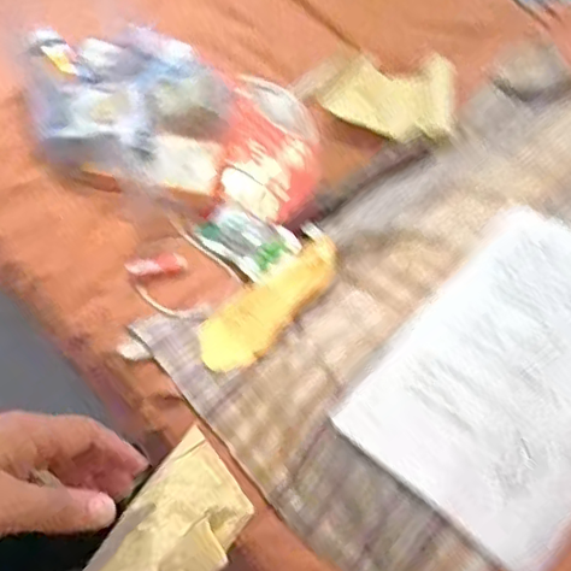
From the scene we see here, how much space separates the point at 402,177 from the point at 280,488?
0.382 m

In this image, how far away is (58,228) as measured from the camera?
0.803 metres

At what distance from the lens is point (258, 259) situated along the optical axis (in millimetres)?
806

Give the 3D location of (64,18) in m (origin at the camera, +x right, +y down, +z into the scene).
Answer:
(-0.337, -0.406, 1.057)

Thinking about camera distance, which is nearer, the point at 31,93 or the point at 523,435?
the point at 523,435

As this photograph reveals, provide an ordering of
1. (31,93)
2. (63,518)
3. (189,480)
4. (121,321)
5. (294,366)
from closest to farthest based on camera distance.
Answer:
(63,518)
(189,480)
(294,366)
(121,321)
(31,93)

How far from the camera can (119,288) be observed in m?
0.783

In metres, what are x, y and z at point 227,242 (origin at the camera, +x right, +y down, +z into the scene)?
(-0.069, -0.050, 0.819)

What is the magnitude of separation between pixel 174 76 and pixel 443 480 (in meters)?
0.543

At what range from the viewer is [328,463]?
2.126 ft

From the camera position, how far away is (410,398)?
0.631 metres

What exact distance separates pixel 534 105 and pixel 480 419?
436mm

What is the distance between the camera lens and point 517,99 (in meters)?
0.876

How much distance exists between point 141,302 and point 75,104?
247 mm

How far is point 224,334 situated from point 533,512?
0.341 m

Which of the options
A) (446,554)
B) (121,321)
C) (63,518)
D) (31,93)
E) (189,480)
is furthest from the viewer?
(31,93)

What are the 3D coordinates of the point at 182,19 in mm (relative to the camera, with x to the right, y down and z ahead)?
(-157, -404, 1058)

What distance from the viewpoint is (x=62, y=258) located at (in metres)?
0.793

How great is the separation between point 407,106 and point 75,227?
1.430 feet

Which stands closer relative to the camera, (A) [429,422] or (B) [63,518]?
(B) [63,518]

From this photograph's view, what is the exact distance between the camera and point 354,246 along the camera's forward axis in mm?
784

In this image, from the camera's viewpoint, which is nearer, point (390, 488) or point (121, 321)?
point (390, 488)

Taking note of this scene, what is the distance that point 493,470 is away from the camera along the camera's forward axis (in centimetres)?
58.9
